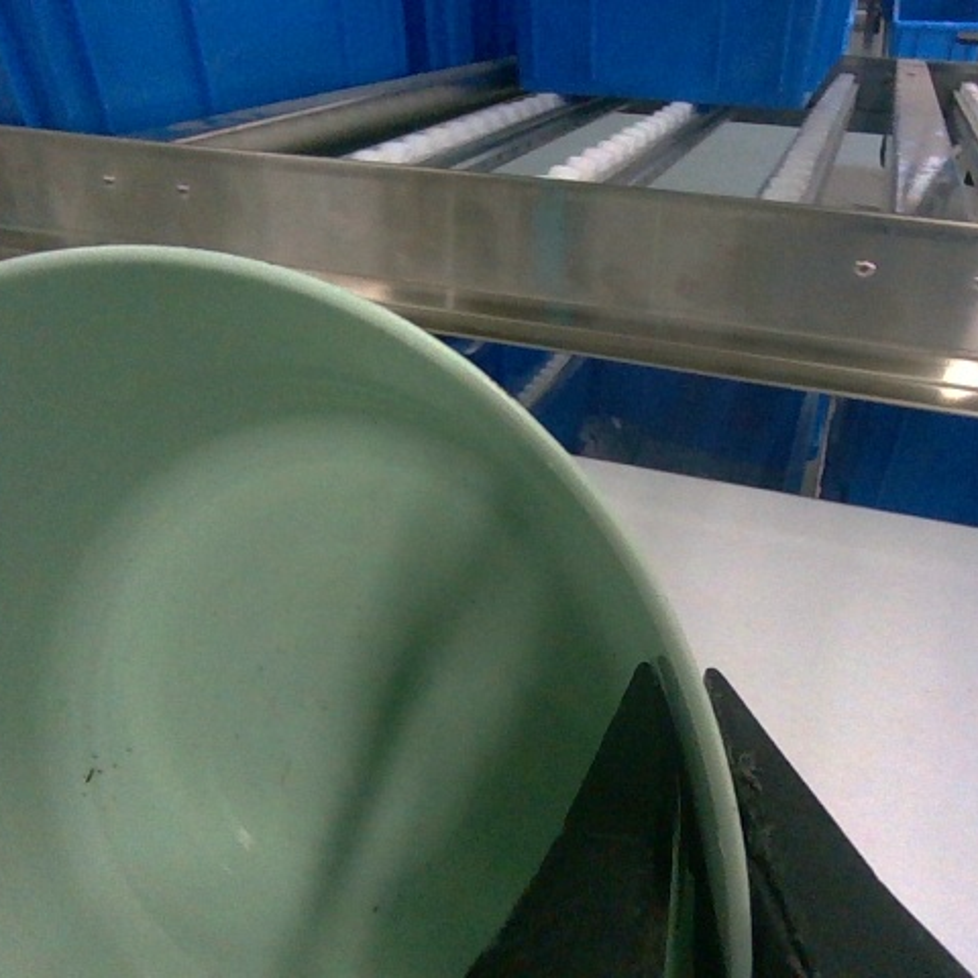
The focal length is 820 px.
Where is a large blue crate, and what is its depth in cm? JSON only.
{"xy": [732, 51], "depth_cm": 83.2}
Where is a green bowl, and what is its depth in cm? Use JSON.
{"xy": [274, 571], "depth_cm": 11.9}
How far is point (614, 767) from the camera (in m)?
0.077
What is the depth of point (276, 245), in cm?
51.5
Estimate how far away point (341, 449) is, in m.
0.106
